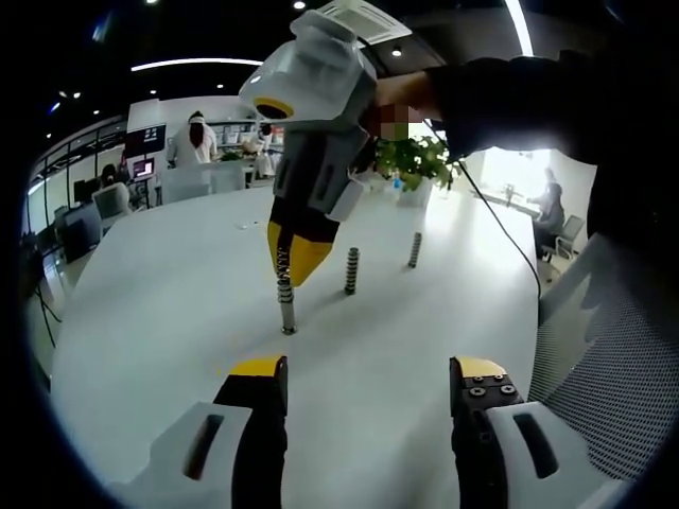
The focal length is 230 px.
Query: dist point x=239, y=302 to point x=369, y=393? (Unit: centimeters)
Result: 18 centimeters
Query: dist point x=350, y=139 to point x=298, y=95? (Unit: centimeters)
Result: 5 centimeters
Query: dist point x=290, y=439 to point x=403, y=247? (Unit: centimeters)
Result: 40 centimeters
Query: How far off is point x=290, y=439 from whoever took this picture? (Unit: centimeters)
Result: 11 centimeters
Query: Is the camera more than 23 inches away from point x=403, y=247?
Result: No
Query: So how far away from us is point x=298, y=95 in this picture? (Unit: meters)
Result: 0.09 meters
